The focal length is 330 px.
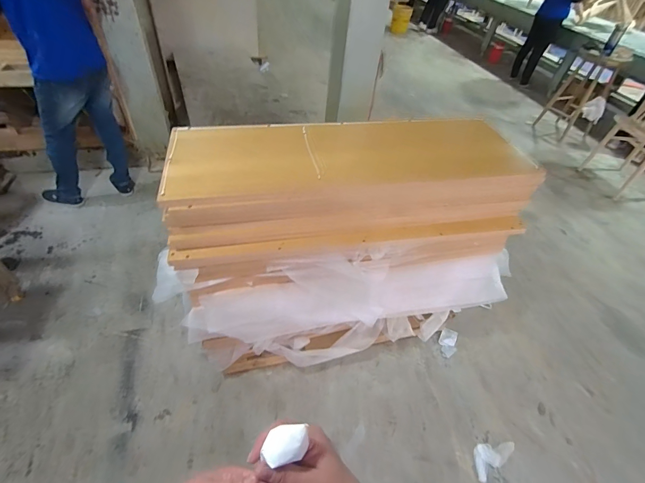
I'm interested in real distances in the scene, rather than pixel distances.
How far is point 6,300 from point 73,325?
31.4cm

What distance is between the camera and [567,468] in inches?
50.97

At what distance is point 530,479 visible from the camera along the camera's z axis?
1237mm

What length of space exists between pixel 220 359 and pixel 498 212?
117.2 centimetres

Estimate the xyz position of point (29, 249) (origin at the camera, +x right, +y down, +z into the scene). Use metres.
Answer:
(-1.549, 0.041, 1.750)

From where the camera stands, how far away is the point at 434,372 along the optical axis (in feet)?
4.915

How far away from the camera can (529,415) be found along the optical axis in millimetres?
1396

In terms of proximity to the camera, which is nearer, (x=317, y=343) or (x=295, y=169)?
(x=295, y=169)

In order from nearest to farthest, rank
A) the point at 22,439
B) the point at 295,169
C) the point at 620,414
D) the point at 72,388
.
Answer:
the point at 295,169 < the point at 22,439 < the point at 72,388 < the point at 620,414

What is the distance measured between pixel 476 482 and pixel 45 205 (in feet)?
8.610

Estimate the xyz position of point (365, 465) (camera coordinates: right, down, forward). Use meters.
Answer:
(0.158, 0.830, 1.223)

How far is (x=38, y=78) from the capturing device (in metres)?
1.548

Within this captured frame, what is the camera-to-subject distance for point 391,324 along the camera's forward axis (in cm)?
142.6

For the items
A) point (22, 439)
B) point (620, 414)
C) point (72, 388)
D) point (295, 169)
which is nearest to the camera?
point (295, 169)

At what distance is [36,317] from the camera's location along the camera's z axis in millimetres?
1492

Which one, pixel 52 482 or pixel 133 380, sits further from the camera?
pixel 133 380

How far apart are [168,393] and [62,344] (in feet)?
1.722

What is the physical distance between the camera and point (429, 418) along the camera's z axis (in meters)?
1.358

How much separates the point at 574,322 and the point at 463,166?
46.91 inches

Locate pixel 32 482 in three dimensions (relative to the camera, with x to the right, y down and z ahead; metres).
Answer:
(-0.957, 0.794, 1.091)

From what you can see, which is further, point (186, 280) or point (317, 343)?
point (317, 343)

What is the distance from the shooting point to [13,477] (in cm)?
109.3

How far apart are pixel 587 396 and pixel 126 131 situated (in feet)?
9.597
